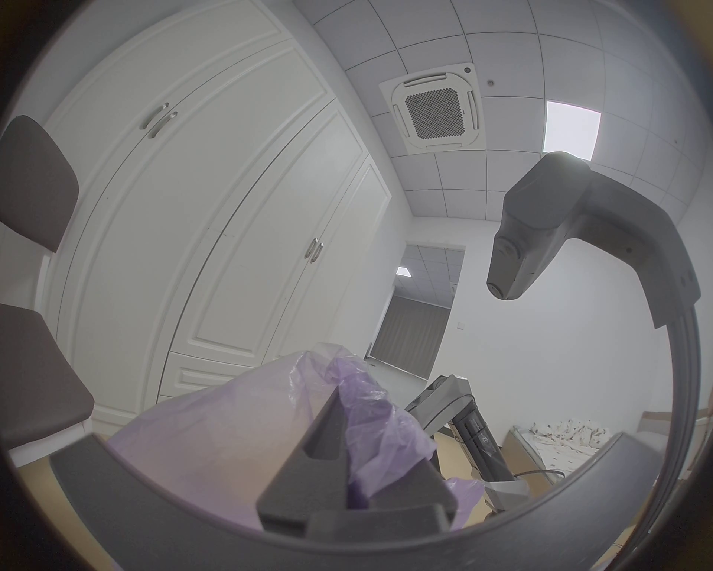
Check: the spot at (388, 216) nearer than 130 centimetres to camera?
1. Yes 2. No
2. No
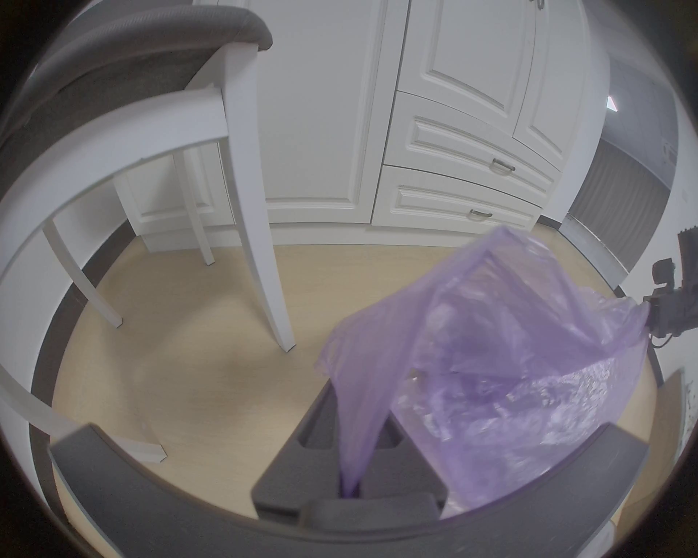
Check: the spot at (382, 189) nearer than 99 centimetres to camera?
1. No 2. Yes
2. Yes
